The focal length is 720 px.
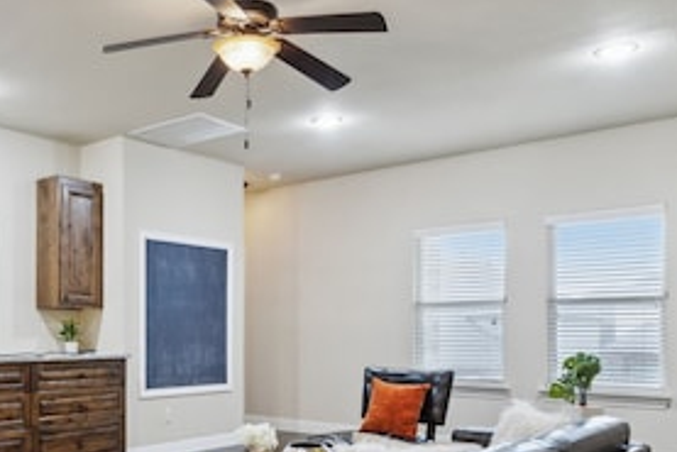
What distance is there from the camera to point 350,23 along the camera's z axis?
3.40 meters

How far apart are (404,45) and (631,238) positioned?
3022 mm

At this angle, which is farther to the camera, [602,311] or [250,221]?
[250,221]

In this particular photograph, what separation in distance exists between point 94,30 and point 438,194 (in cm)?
422

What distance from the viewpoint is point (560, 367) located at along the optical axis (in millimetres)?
6702

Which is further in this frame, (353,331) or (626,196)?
(353,331)

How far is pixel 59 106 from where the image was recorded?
5.51m

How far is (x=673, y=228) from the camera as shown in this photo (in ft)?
21.0

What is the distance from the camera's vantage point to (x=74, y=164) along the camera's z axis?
664 centimetres

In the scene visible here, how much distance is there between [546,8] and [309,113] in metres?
2.15

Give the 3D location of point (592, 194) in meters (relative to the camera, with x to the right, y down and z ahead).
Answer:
(2.13, -0.22, 6.77)

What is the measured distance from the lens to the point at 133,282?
6.31 m

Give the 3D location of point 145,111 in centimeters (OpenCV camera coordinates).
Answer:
(-156, -90, 575)

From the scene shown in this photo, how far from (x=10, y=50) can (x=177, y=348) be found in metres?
3.23

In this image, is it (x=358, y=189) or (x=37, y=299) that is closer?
(x=37, y=299)

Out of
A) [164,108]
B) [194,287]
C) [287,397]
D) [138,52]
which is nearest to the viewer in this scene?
[138,52]

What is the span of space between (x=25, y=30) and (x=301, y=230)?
4.67 m

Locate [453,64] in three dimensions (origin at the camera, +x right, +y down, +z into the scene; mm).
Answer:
(701, -1013, 5099)

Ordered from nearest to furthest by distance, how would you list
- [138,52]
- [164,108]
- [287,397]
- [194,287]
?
[138,52], [164,108], [194,287], [287,397]

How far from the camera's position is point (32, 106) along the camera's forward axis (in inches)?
216

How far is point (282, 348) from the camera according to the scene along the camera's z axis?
27.5ft

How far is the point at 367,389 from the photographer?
19.3ft

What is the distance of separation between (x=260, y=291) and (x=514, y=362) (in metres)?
3.15
